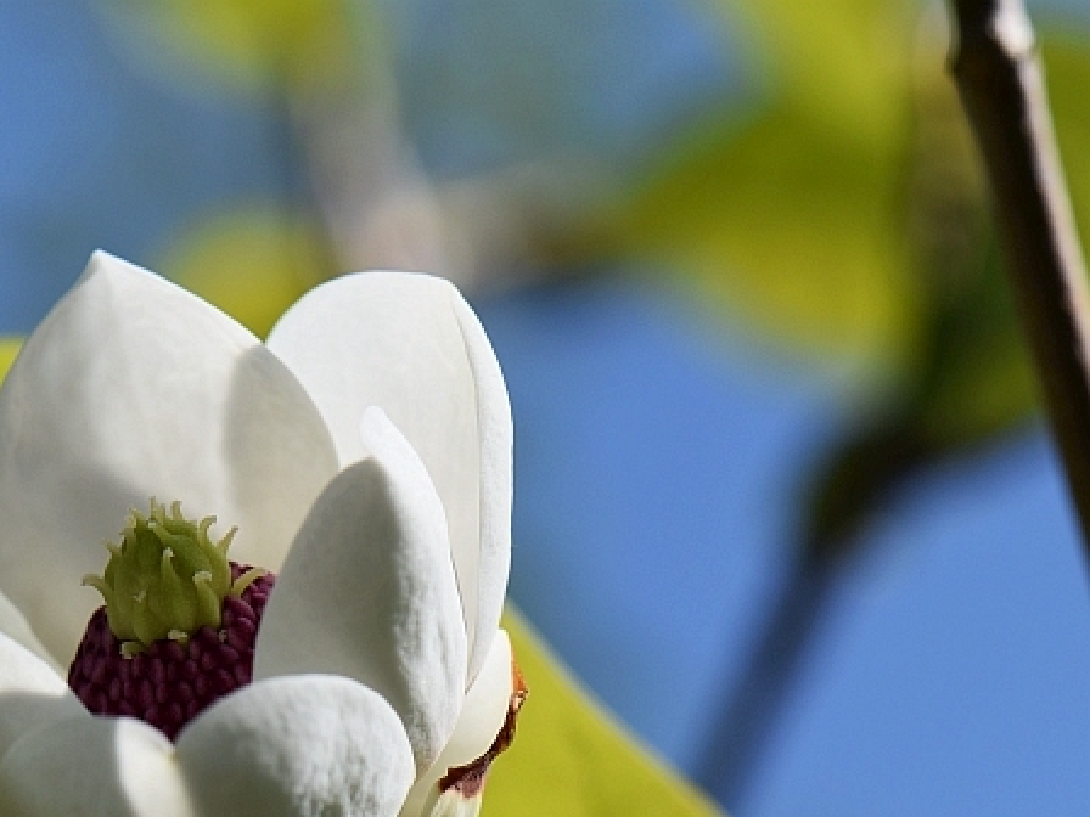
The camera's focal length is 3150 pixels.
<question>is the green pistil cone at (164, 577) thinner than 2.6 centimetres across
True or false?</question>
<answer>true</answer>
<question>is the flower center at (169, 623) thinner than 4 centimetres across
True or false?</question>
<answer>true</answer>
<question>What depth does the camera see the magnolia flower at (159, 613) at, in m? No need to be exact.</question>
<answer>Depth: 0.32 metres.</answer>
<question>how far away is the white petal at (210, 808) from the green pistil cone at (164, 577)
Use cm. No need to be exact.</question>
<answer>approx 5 centimetres</answer>
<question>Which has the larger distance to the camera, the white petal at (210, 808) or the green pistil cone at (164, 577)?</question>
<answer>The green pistil cone is further.</answer>
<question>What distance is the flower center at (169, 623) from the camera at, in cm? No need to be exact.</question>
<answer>Looks like 32 centimetres.</answer>
